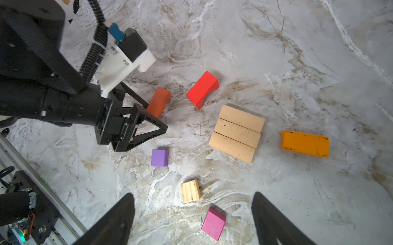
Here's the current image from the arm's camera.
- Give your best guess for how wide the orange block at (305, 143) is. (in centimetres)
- 2.9 centimetres
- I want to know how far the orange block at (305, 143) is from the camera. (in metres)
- 0.207 metres
